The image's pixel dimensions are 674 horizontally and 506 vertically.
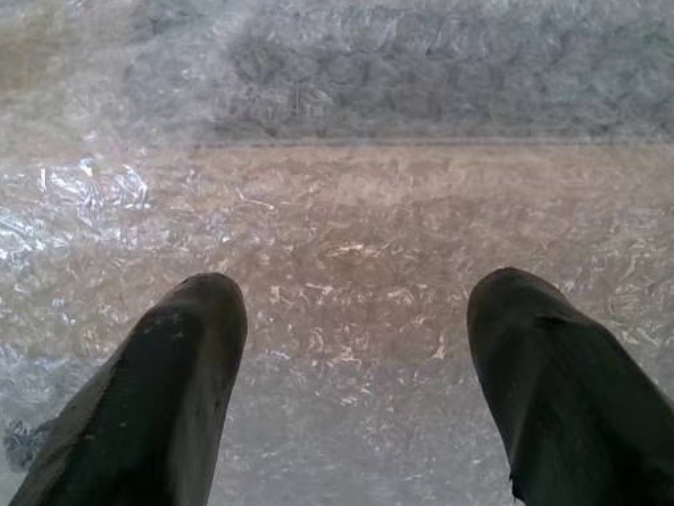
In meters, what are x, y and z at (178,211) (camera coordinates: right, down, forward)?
(-0.039, -0.010, 0.132)

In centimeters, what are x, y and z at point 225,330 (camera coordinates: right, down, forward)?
(-1.7, 1.2, 8.3)

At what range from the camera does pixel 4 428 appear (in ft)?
0.515

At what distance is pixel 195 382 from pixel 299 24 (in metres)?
0.105

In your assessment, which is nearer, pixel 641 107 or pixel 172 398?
pixel 172 398

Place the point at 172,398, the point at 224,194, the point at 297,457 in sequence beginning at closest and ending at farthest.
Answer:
the point at 172,398, the point at 224,194, the point at 297,457

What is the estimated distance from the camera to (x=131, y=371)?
6.4cm

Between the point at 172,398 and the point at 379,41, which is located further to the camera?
the point at 379,41

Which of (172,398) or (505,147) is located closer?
(172,398)

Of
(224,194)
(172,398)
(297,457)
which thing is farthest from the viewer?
(297,457)

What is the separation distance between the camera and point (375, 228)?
0.440 feet

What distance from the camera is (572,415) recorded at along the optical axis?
0.065m

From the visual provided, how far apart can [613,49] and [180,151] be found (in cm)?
11.4

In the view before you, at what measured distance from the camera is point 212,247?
0.440 ft

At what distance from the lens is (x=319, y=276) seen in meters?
0.137

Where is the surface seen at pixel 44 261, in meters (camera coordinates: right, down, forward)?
(-0.075, 0.002, 0.135)

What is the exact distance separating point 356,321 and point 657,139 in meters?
0.088

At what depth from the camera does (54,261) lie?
135 millimetres

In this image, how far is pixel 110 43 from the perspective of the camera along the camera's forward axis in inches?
5.40

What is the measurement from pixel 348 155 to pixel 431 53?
35mm

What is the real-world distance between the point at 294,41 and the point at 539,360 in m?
0.103

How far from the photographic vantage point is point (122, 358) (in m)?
0.066
